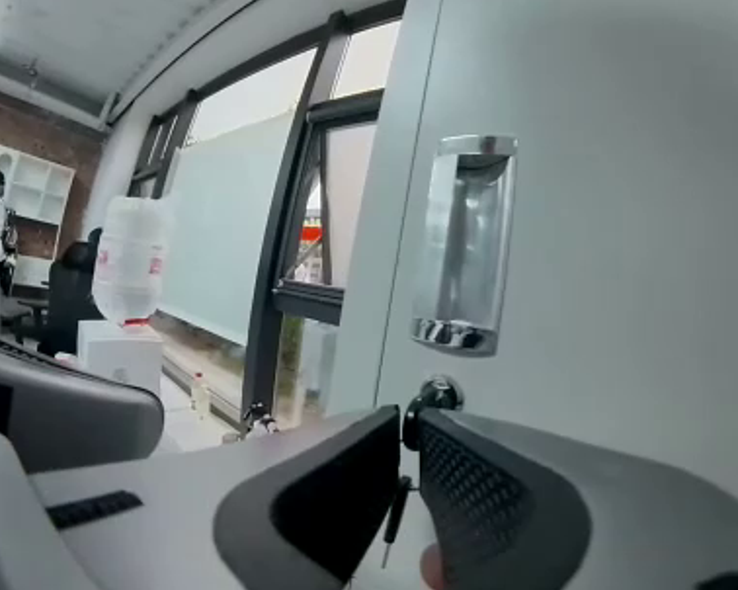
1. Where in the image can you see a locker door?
(639, 231)
